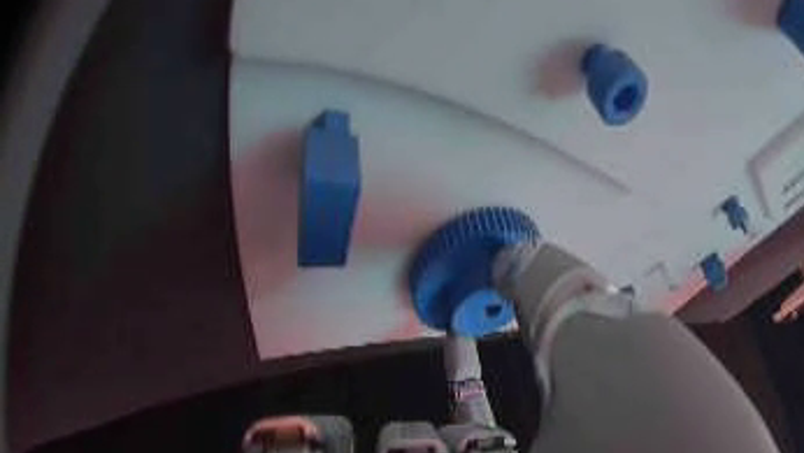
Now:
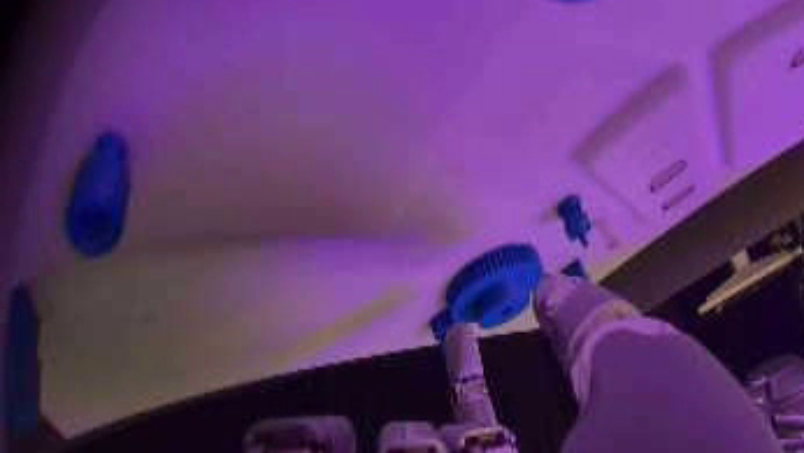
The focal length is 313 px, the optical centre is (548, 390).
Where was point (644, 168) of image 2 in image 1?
[785, 174]
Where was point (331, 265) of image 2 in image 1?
[591, 225]
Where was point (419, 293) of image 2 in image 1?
[620, 268]
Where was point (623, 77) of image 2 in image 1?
[789, 112]
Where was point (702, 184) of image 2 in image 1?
out of view
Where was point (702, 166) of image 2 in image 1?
out of view
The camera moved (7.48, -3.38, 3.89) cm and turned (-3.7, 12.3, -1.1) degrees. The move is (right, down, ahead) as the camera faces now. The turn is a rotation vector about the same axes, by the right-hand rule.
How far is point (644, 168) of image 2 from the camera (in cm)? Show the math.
Same point in image 1: (785, 174)
Lens distortion: too large to triangulate
Depth ≈ 13.4 cm
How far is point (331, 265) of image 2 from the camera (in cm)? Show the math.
Same point in image 1: (591, 225)
Lens distortion: too large to triangulate
Depth ≈ 9.9 cm
